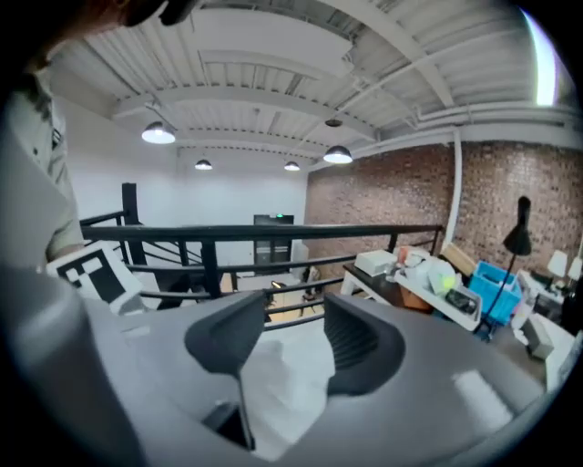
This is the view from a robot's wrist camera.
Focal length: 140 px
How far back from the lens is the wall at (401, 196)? about 2.32 m
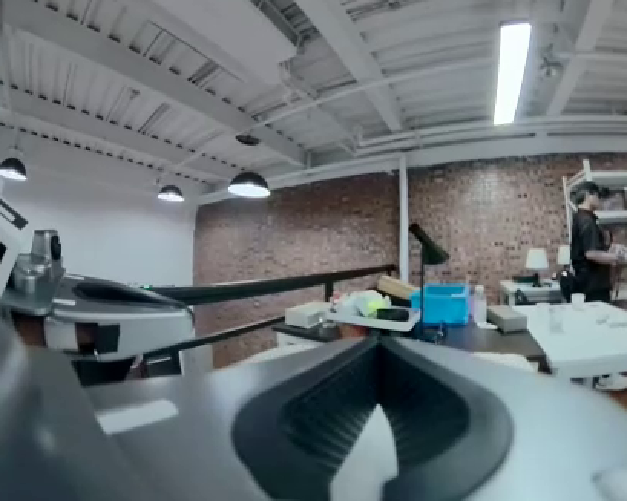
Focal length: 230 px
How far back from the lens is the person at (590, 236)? about 0.87 m
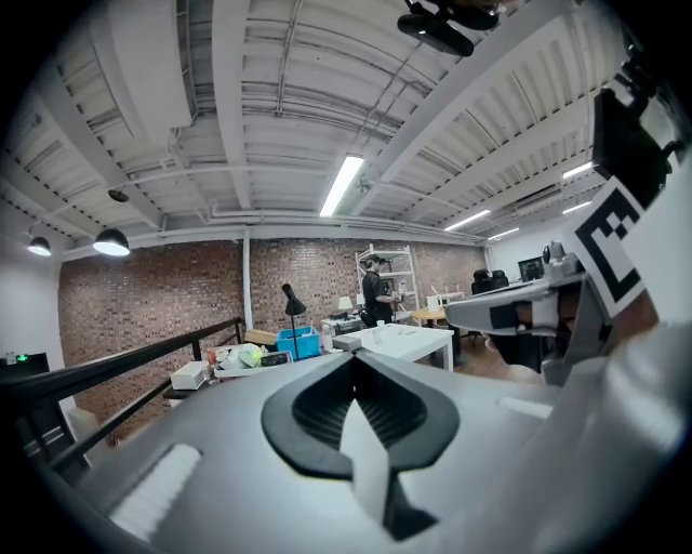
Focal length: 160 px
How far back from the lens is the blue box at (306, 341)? about 1.05 m
